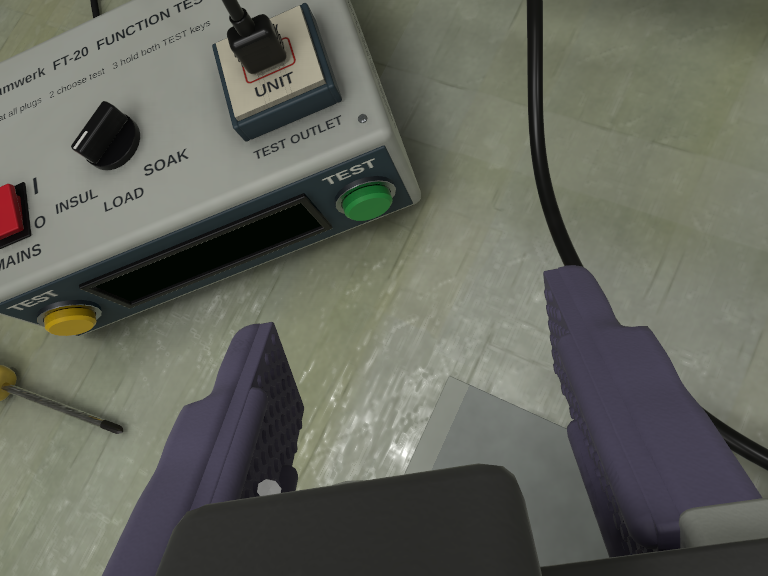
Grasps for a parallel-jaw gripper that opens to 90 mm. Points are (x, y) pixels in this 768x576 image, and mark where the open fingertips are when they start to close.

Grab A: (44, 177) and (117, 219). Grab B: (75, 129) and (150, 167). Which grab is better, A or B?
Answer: B

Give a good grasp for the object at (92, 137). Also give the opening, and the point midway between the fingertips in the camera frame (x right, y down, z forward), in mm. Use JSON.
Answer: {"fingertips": [[77, 197], [141, 85]], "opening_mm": 77, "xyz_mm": [-162, -87, 372]}

